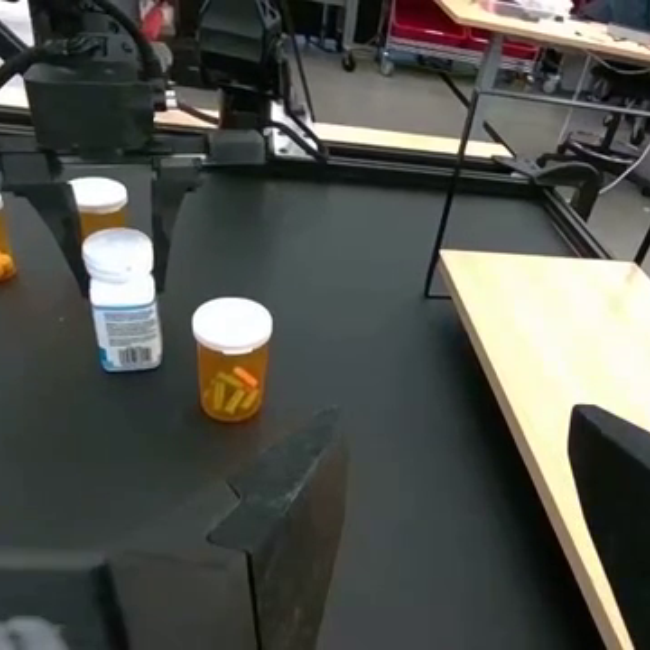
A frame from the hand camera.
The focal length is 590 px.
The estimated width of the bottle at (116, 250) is 1.4 inches.
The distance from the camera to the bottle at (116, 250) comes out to 13.4 inches.
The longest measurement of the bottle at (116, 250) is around 3.7 inches.
